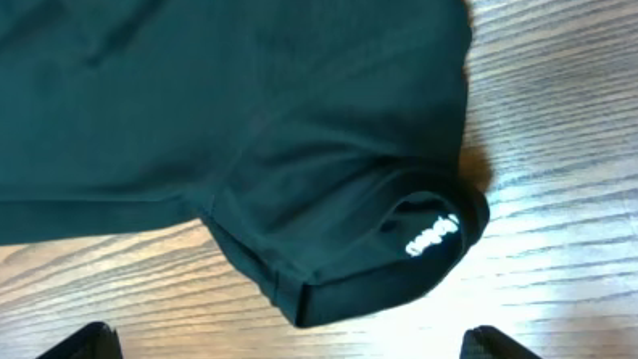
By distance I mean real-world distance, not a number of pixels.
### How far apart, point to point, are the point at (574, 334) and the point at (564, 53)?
0.140 m

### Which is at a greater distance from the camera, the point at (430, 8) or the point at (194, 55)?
the point at (194, 55)

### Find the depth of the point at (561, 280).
0.256 m

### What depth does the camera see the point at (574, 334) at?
0.266 m

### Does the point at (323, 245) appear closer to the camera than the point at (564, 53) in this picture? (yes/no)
no

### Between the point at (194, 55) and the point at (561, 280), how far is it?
0.210 m

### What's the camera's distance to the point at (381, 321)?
0.304 m

